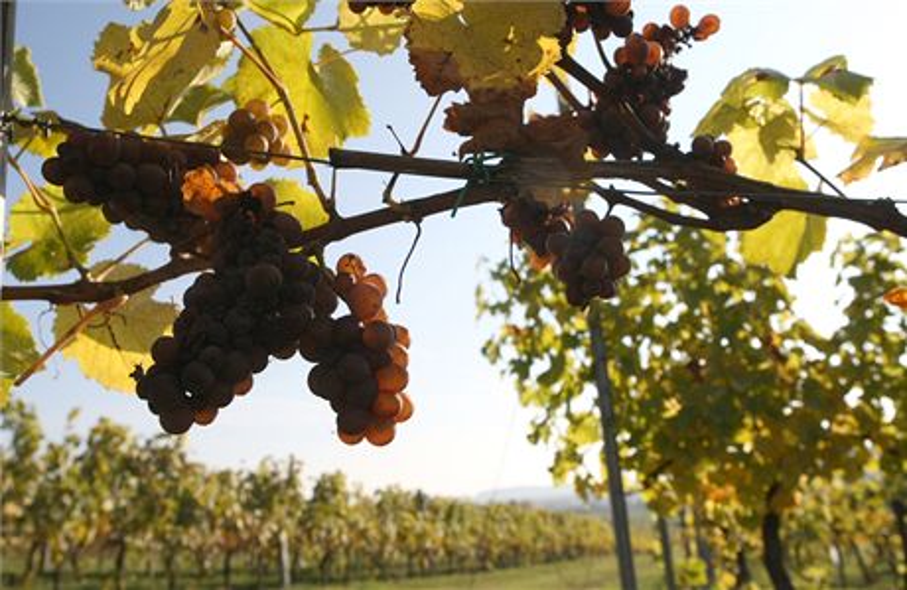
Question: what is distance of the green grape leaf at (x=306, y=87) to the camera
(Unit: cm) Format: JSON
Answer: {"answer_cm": 68.6}

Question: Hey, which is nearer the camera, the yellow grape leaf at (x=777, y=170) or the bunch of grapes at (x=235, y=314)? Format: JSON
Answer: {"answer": "bunch of grapes"}

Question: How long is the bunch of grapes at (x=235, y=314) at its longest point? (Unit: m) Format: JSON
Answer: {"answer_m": 0.110}

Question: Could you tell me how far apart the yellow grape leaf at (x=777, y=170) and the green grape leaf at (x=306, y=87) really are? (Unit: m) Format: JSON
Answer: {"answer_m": 0.305}

